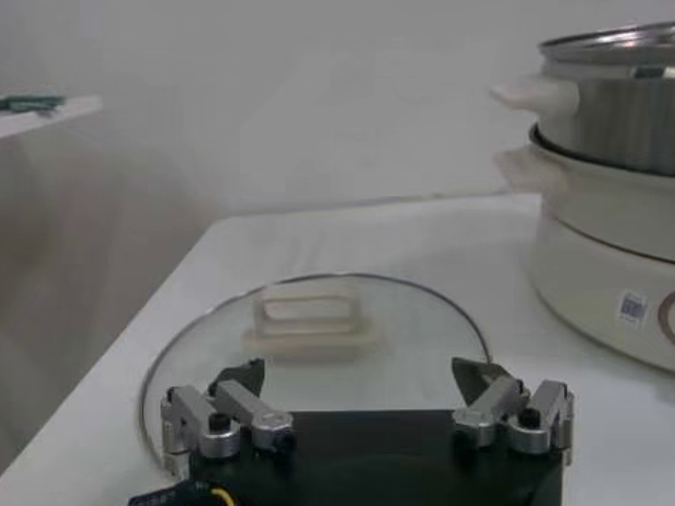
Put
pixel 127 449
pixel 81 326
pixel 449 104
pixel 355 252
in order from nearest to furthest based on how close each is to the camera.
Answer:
pixel 127 449 < pixel 355 252 < pixel 449 104 < pixel 81 326

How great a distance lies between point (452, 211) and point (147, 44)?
49.7 cm

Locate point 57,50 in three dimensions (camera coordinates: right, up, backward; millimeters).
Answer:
(-409, 295, -678)

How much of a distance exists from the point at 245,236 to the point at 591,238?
466 millimetres

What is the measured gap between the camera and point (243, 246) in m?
0.65

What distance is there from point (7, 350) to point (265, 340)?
823 millimetres

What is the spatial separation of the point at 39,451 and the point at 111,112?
0.53 m

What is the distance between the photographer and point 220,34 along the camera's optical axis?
2.142ft

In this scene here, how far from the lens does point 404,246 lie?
0.59 m

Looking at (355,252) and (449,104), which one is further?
(449,104)

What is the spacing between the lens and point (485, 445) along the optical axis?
153mm

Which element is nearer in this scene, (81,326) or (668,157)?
(668,157)

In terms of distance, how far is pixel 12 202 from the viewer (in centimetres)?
78.7

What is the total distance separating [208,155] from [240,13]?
20.8cm

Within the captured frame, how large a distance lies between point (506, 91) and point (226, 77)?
17.77 inches

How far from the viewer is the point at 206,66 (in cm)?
67.2

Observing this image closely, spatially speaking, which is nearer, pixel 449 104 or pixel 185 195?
pixel 449 104

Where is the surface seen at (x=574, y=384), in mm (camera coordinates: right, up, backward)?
(171, -95, -337)

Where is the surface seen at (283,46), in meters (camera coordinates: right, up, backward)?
(-0.075, 0.287, -0.653)

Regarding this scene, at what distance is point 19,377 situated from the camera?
955 millimetres

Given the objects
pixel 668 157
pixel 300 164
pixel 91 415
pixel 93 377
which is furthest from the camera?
pixel 300 164

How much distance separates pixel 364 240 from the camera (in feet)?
2.04

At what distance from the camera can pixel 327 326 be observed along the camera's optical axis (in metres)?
0.38
